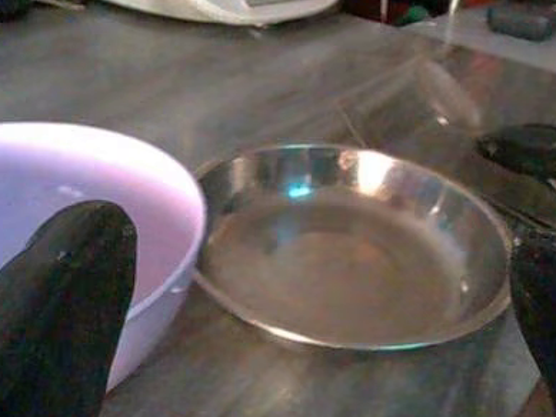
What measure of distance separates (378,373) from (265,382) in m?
0.045

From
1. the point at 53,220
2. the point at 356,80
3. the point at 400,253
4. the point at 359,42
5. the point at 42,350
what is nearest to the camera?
the point at 42,350

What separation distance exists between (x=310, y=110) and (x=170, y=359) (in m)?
0.267

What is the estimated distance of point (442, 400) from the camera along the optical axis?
0.219m

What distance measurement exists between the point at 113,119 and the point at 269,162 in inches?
5.80

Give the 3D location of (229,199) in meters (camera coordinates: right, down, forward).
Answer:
(-0.024, -0.005, 0.292)

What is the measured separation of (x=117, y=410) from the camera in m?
0.201

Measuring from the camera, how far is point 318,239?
28.8 cm

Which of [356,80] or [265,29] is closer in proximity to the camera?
[356,80]

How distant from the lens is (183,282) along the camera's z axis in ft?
0.604

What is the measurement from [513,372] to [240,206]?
0.477ft

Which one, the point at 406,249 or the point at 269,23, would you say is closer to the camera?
the point at 406,249

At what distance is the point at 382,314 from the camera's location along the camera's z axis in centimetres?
25.5

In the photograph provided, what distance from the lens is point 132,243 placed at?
10.1 cm

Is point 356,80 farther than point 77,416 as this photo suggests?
Yes

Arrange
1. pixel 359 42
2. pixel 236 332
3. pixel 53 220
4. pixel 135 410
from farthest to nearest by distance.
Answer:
pixel 359 42
pixel 236 332
pixel 135 410
pixel 53 220

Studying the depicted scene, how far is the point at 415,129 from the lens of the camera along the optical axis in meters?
0.431

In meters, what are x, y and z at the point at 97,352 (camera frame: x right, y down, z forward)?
(-0.026, 0.021, 0.086)

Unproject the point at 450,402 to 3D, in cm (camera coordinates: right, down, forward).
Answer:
(6.5, 7.3, 21.9)

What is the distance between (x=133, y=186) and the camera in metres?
0.237

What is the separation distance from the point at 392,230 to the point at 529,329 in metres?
0.208

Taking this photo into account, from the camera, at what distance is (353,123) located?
0.429 metres

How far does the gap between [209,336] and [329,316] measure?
53mm
